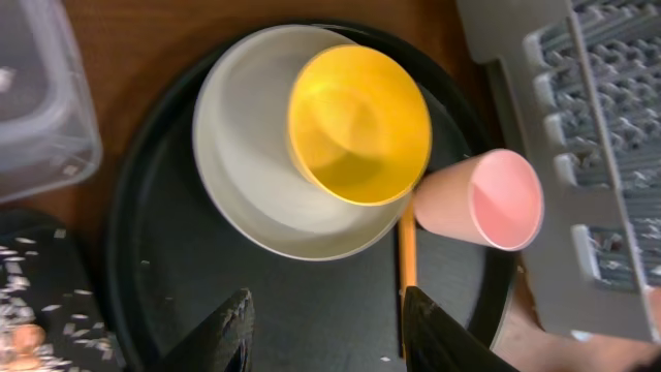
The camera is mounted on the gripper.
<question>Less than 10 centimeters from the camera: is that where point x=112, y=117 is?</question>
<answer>No.</answer>
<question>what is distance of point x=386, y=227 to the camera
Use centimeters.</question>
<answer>29.0 centimeters.</answer>
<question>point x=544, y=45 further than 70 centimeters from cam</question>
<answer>No.</answer>
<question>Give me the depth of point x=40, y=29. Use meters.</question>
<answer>0.217 meters.</answer>
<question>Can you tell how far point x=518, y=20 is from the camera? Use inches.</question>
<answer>12.9 inches.</answer>
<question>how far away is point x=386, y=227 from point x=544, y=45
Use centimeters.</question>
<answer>23.1 centimeters.</answer>
